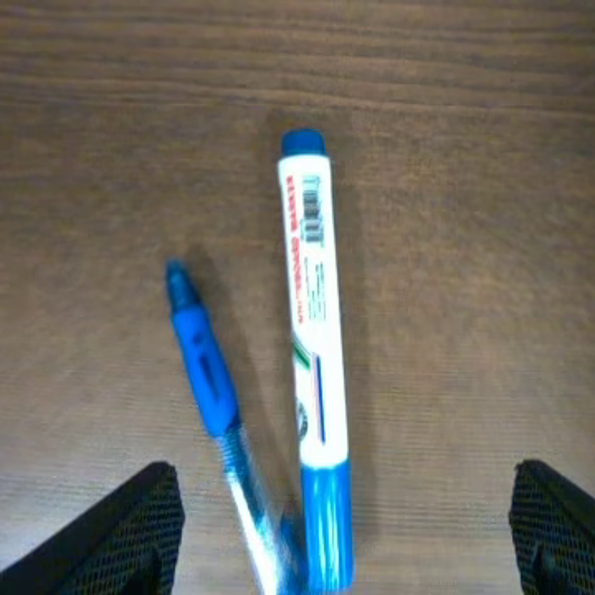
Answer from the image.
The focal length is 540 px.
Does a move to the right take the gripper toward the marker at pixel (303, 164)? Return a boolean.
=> False
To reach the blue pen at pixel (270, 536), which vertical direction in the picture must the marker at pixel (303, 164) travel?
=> Down.
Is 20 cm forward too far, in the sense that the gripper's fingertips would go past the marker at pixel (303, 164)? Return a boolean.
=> True
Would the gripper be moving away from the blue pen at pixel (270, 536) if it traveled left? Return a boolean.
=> False
